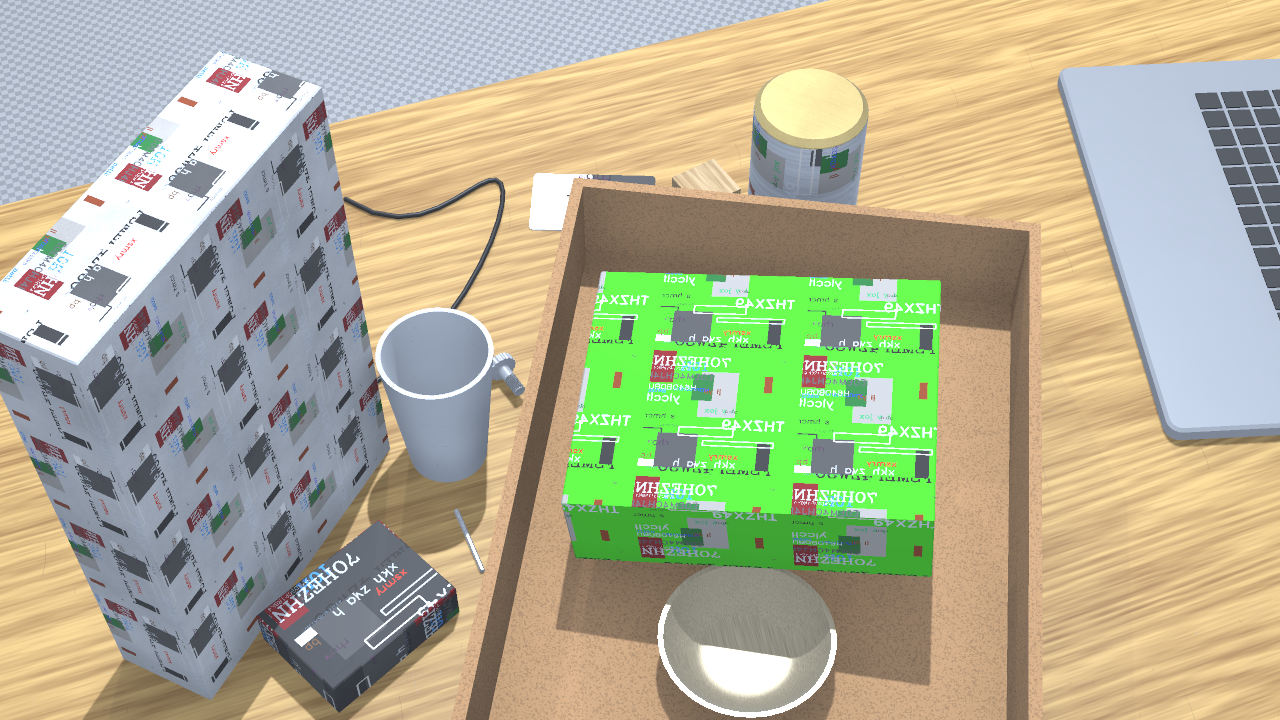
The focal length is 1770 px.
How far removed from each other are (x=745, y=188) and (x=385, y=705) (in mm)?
458

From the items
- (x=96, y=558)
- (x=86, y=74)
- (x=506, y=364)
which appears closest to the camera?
(x=96, y=558)

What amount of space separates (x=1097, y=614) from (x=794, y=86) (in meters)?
0.39

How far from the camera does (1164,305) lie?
1.16 metres

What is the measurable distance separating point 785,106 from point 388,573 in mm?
391

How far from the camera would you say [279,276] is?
0.90 metres

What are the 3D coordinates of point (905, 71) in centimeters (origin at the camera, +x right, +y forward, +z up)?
(19.8, 132.1, 21.5)

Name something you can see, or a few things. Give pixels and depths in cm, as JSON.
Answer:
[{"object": "bolt", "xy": [506, 373], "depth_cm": 112.6}, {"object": "box", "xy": [758, 423], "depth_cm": 100.1}]

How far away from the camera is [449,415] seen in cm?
102.4

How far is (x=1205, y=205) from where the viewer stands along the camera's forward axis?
3.999ft

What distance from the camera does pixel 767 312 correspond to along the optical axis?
104.8 cm

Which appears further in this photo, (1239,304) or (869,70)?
(869,70)

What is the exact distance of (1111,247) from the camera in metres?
1.20

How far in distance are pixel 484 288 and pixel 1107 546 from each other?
435mm

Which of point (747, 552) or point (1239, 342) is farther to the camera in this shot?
point (1239, 342)

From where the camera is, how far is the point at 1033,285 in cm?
109.0

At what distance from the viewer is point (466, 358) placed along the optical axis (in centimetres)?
107.0

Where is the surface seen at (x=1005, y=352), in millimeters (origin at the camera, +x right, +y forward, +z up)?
(237, 1149, 5)
